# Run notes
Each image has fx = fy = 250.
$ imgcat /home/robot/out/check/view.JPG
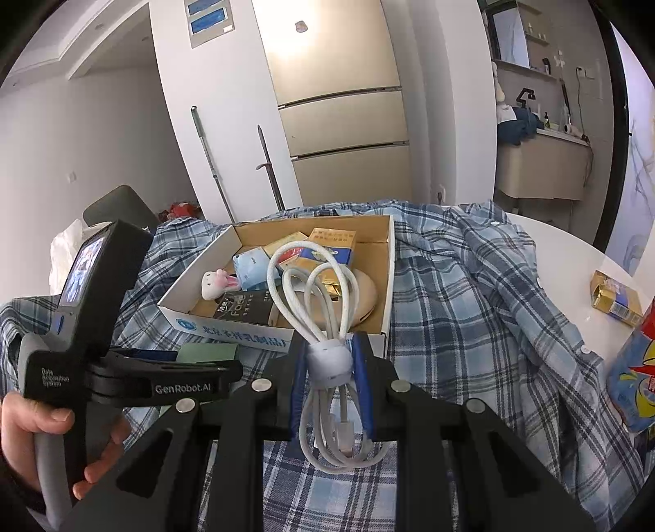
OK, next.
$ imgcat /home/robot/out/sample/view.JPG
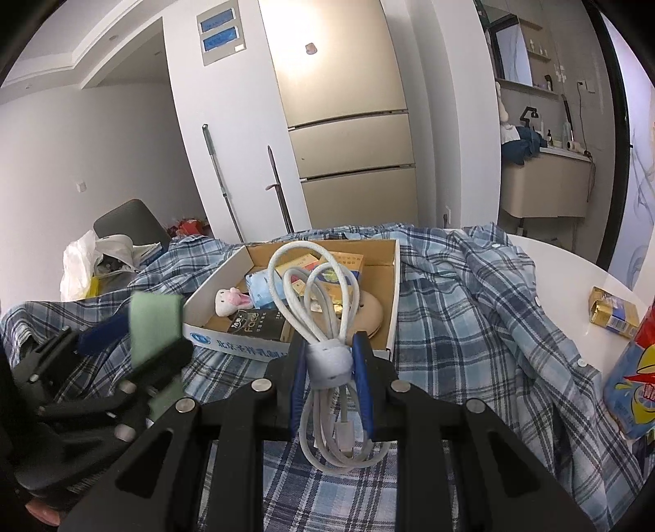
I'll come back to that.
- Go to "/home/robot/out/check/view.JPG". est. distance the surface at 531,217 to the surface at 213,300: 217.4 cm
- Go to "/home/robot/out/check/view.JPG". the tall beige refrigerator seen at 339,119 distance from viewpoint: 90.6 cm
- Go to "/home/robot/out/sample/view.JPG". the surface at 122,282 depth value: 41.9 cm
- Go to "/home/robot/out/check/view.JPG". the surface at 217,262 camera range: 33.6 cm
